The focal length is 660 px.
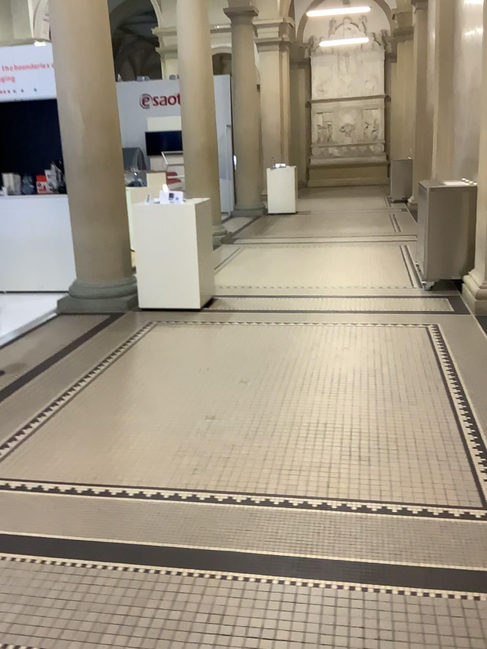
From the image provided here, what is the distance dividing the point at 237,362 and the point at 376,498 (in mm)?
1913

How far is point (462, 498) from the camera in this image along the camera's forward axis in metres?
2.78

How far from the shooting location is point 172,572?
7.84ft

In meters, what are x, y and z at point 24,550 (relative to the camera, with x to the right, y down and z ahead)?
(-0.84, 0.86, 2.55)

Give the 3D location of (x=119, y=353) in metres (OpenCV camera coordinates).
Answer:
(-0.91, 0.21, 4.88)

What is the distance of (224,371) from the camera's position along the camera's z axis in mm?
4405

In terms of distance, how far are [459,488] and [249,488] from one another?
89 centimetres

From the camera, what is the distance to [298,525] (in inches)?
104

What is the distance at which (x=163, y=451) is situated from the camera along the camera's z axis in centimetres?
332

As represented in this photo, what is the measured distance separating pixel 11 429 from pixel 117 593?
1628 mm

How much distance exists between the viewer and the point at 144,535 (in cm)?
263

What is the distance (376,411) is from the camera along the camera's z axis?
12.1ft

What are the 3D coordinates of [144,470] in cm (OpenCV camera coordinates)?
(-47, 69, 315)

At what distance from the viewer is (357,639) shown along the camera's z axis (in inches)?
80.6

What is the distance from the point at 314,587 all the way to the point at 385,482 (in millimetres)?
781

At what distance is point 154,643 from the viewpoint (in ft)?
6.76
